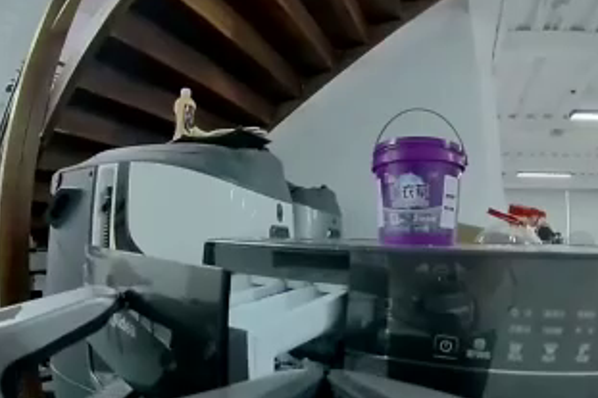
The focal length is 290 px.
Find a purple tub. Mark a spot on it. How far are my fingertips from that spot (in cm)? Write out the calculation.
Where the fingertips would meet: at (310, 363), depth ≈ 10.7 cm
Purple tub: at (416, 183), depth ≈ 44.2 cm
Ahead = object depth - fingertip depth = 44.2 - 10.7 = 33.5 cm
Right of the fingertips ≈ 14.5 cm
Down from the fingertips ≈ -12.2 cm
Total distance = √(ahead² + right² + down²) = √(33.5² + 14.5² + (-12.2)²) = 38.5 cm
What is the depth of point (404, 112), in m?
1.640
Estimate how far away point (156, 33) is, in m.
1.029
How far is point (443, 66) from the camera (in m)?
1.593
